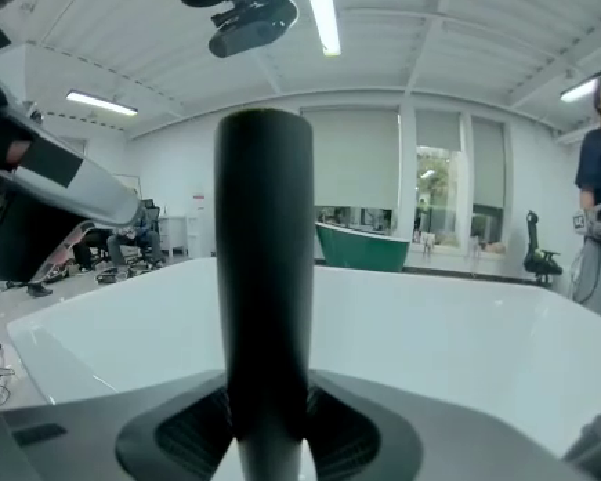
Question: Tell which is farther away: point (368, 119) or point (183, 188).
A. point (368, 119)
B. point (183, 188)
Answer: B

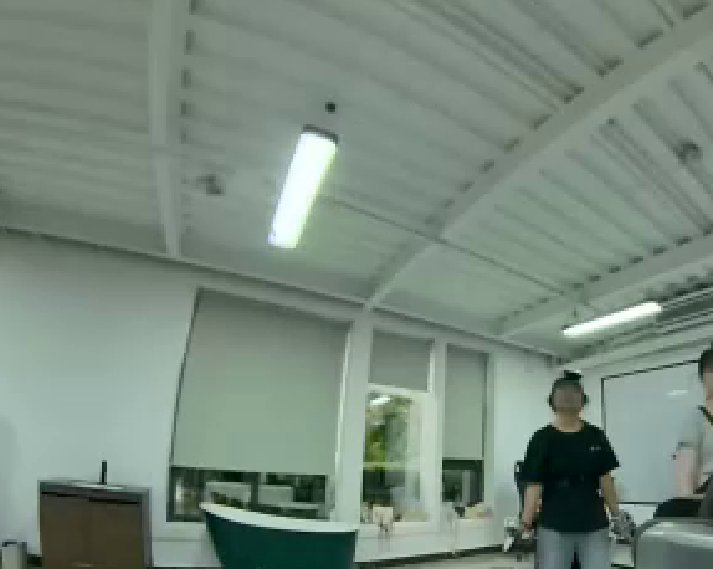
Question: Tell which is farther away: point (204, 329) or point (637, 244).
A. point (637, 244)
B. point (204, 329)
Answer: B

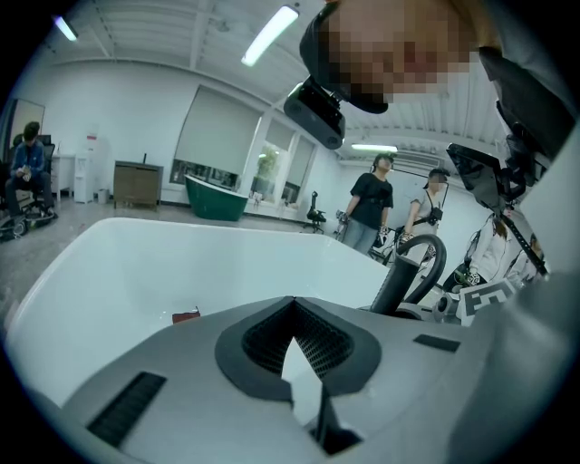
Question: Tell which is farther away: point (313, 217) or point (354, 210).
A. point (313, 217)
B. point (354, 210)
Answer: A

